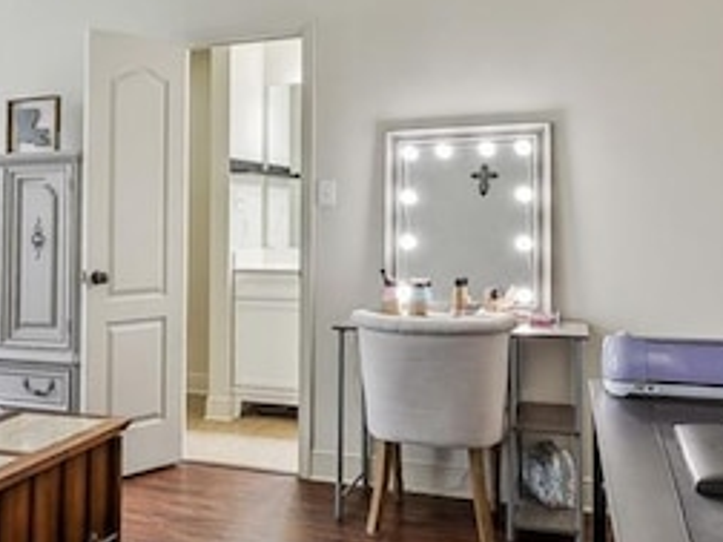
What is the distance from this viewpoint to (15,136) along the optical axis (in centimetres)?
489

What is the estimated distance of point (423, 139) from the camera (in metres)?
4.50

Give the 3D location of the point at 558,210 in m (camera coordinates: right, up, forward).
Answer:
(0.85, 0.28, 4.42)

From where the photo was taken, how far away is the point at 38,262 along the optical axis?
14.2 ft

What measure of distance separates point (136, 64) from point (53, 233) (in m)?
0.97

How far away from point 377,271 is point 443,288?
0.33 metres

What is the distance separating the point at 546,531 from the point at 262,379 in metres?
2.54

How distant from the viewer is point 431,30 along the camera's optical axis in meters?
4.50

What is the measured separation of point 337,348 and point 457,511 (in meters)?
0.93

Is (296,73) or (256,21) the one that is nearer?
(256,21)

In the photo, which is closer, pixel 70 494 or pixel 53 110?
pixel 70 494

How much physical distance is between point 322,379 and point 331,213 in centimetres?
85

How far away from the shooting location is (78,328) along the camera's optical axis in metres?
4.25

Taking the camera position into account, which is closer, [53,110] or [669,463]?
[669,463]

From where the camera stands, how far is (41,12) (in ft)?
16.1

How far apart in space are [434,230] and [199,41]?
5.29ft

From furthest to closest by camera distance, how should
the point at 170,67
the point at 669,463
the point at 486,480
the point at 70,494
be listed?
the point at 170,67 > the point at 486,480 > the point at 70,494 > the point at 669,463

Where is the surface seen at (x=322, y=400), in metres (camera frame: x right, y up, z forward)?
(-0.22, -0.66, 4.64)

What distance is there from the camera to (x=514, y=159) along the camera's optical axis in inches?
174

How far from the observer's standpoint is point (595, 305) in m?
4.40

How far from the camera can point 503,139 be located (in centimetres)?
444

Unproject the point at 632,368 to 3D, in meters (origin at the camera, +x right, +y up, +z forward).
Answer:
(0.63, -0.23, 2.40)

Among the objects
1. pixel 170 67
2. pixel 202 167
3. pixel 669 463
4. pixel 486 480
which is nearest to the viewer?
pixel 669 463
